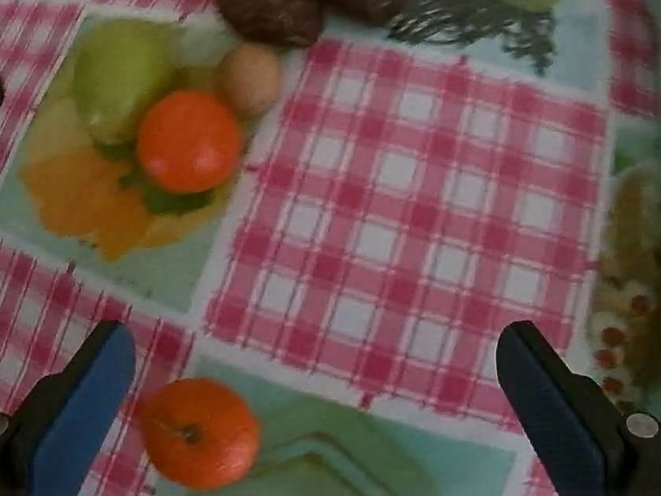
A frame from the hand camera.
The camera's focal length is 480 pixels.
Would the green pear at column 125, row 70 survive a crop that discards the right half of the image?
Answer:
yes
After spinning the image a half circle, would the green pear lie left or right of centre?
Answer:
right
